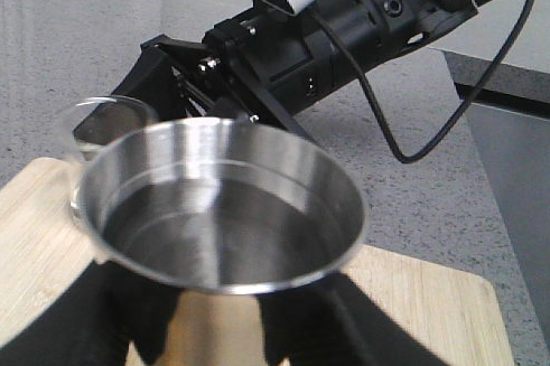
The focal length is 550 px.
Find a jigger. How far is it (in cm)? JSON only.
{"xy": [217, 217], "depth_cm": 11.5}
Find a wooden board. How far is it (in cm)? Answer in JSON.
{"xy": [1, 270], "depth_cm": 26.7}
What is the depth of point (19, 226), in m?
0.295
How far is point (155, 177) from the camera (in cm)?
11.0
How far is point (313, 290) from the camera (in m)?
0.083
